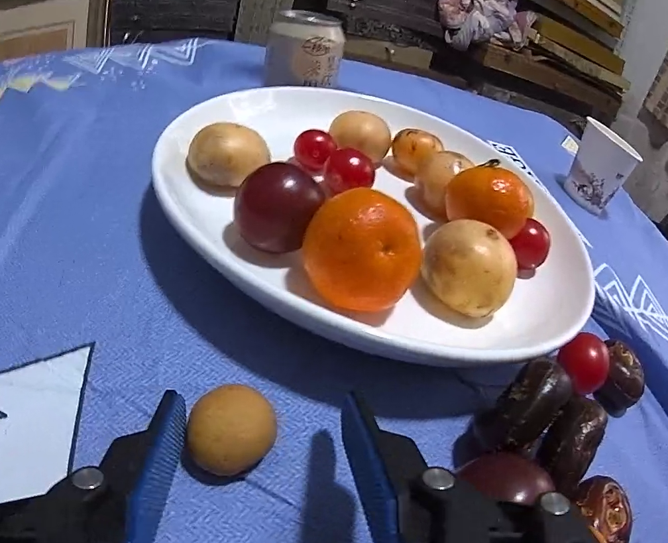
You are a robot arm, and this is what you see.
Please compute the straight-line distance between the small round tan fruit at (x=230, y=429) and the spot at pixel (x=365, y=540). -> It comes to 2.3 inches.
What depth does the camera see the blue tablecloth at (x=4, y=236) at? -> Looks like 6.3 inches.
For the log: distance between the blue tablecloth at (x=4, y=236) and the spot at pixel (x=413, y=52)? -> Somewhere around 52.3 inches.
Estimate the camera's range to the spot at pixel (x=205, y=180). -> Around 7.9 inches.
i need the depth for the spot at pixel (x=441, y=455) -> Roughly 5.5 inches from the viewpoint.
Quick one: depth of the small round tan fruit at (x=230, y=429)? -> The small round tan fruit at (x=230, y=429) sits about 4.2 inches away.
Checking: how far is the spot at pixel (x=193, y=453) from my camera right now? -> Around 4.2 inches.
